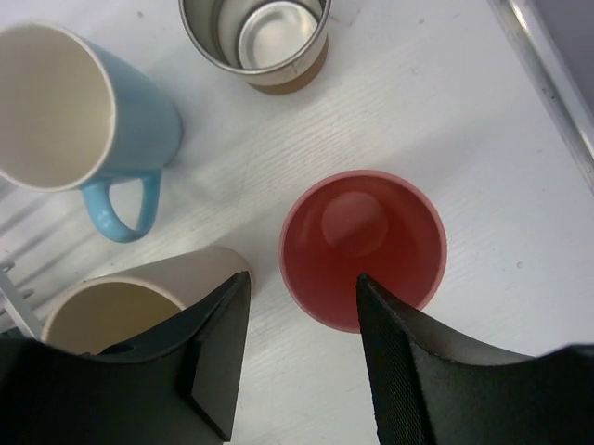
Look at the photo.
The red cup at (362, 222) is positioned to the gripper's right.
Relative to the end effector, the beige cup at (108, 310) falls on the left.
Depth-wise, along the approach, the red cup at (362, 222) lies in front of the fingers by 9.3 centimetres.
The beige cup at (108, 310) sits 20.1 centimetres from the camera.
